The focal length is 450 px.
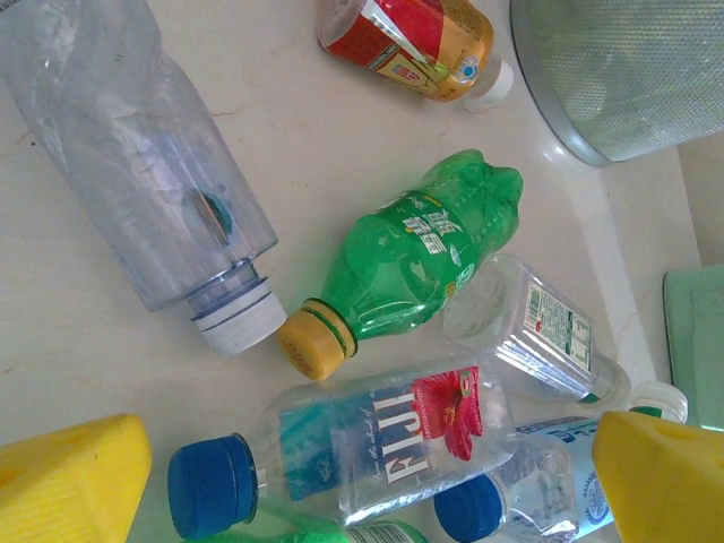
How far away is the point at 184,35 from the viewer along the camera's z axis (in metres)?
0.212

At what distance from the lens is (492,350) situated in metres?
0.230

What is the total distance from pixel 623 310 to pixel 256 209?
0.396 meters

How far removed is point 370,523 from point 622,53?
366 millimetres

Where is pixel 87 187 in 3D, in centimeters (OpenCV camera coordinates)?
(-9.0, -2.8, 14.5)

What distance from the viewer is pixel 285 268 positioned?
222 mm

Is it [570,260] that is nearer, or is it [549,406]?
[549,406]

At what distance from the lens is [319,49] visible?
0.853 ft

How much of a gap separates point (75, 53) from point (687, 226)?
0.673m

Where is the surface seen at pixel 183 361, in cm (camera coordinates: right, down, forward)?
(-7.5, 3.8, 18.6)

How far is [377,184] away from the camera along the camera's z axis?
0.268 metres

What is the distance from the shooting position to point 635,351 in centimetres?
42.5

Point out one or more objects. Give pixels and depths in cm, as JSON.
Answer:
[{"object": "green bottle", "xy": [424, 255], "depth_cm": 20.0}, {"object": "Fiji bottle", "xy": [373, 434], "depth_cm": 17.2}]

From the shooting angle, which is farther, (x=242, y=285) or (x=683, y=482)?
(x=242, y=285)

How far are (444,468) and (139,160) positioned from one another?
0.553ft

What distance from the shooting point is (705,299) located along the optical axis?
1.485 ft

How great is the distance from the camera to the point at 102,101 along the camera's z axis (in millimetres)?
141
